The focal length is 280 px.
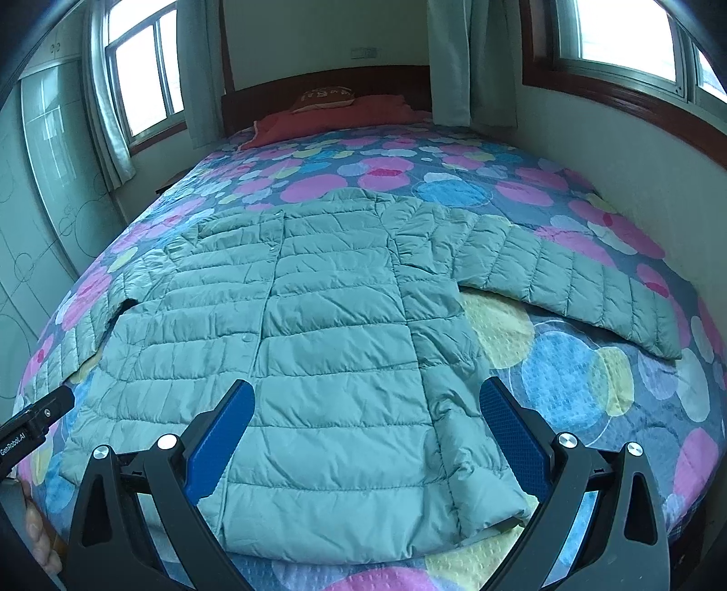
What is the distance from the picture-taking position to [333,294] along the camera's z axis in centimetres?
29.2

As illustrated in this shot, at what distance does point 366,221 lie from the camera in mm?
430

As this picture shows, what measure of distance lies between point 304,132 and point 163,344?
132.1cm

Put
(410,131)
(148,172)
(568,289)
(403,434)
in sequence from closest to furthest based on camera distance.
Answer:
(403,434)
(568,289)
(410,131)
(148,172)

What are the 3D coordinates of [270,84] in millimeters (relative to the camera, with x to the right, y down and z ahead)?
(-641, -1445, 1311)

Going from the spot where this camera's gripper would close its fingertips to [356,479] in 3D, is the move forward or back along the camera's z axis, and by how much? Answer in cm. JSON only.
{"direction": "forward", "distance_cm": 3.0}

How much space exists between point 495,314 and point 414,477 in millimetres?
193

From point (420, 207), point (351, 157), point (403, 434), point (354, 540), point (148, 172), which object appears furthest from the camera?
point (148, 172)

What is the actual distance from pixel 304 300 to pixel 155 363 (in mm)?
190

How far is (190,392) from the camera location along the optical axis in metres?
0.210

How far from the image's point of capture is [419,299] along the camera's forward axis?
28.1 centimetres

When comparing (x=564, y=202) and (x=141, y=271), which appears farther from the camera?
(x=564, y=202)

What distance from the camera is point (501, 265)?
0.312 meters

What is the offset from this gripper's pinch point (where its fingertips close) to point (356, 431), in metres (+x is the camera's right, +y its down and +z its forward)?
(-0.009, 0.056, 0.061)

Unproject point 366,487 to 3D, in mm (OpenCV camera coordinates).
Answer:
(-1, 118, 154)

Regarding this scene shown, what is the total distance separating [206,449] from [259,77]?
212.7 centimetres

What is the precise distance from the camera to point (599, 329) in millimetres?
247

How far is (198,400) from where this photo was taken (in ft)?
0.665

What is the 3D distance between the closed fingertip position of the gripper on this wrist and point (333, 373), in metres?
0.107

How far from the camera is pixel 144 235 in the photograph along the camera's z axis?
1.827ft

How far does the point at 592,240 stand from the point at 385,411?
17.67 inches

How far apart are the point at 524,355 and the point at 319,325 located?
0.207 metres

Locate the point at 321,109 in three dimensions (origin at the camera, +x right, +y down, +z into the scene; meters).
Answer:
(-0.245, -1.040, 1.199)

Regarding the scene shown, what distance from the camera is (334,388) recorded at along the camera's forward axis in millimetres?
218

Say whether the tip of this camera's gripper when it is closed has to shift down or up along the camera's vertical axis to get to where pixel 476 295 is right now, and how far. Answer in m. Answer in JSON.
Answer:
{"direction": "up", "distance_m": 0.048}

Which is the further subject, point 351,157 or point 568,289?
point 351,157

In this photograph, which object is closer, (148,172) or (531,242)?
(531,242)
